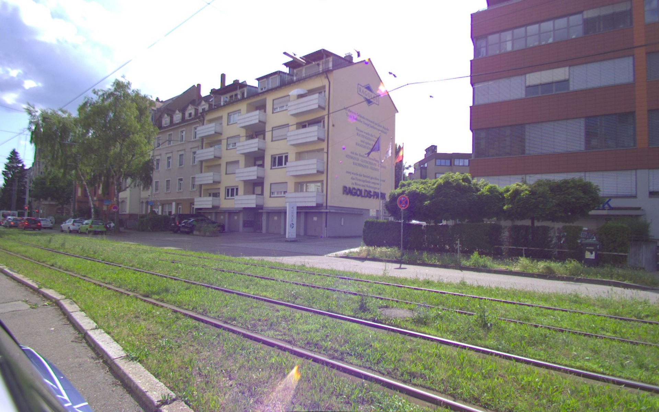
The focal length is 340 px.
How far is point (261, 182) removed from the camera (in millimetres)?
36716

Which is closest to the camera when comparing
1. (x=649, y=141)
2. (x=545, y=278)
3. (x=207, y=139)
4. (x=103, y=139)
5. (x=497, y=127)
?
(x=545, y=278)

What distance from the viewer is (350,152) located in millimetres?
32530

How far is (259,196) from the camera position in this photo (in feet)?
126

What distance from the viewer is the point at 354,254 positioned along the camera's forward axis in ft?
55.1

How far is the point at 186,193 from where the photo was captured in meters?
44.6

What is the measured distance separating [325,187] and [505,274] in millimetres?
19578

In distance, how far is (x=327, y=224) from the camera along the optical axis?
29882 mm

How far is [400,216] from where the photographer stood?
1829 cm

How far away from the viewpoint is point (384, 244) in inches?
775

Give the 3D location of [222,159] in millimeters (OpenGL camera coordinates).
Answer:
(-11871, 5207, -40079)

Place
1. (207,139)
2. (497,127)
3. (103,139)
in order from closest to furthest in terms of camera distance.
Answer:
(497,127), (103,139), (207,139)

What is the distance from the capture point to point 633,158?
82.3 feet

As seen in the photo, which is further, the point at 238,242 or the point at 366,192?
the point at 366,192

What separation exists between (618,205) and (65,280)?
1300 inches

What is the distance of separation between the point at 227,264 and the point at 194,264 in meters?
1.09

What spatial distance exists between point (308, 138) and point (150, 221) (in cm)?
2080

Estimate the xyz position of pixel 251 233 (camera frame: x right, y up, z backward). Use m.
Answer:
(-8.05, -3.07, -37.89)

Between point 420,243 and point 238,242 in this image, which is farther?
point 238,242

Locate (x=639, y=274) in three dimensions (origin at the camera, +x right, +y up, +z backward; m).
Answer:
(9.96, -2.12, -10.82)

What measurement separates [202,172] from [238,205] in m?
9.59

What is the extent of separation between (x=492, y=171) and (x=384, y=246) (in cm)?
1616

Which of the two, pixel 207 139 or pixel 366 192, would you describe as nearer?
pixel 366 192
